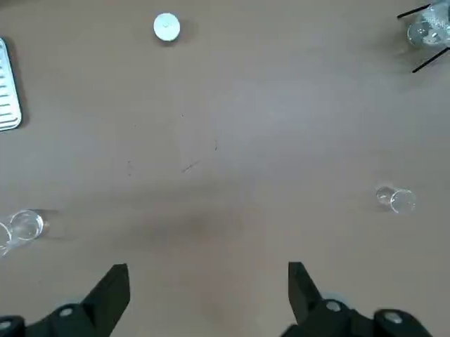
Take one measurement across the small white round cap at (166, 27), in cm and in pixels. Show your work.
Actual size: about 5.1 cm
Endpoints: (153, 27), (179, 27)
Apparent size = 179 - 153 = 26 px
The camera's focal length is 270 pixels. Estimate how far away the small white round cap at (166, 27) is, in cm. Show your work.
Depth = focal length * actual size / apparent size = 270 * 5.1 / 26 = 53.0 cm
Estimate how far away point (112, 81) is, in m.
0.585
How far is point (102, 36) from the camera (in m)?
0.575
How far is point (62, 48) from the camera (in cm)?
57.9
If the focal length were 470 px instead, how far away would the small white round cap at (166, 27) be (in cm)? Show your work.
Depth = focal length * actual size / apparent size = 470 * 5.1 / 26 = 92.2 cm
